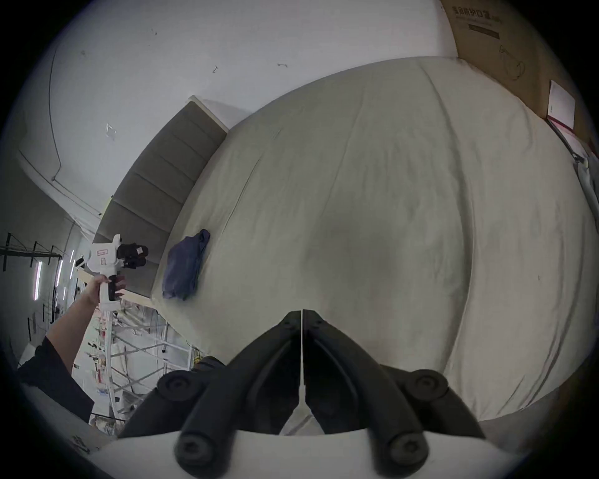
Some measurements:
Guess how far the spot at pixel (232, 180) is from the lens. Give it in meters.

0.53

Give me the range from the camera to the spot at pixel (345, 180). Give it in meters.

0.29

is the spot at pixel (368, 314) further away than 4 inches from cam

Yes.

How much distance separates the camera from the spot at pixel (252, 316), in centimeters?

27

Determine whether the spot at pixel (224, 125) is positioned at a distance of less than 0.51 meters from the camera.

No.

